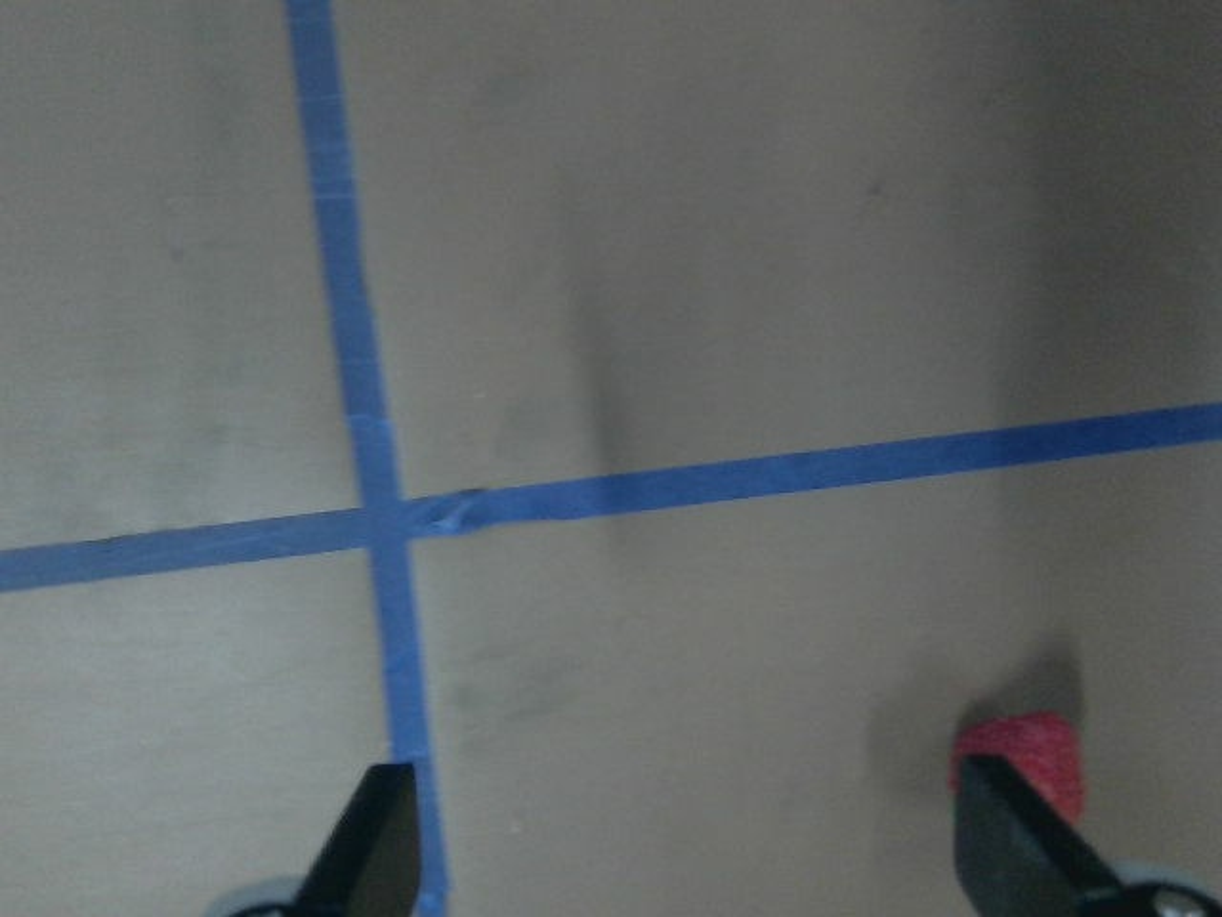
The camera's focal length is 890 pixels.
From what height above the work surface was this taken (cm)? 21.2 cm
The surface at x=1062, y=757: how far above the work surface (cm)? 2.6 cm
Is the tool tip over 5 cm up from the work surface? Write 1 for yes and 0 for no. 1
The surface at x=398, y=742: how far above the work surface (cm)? 0.0 cm
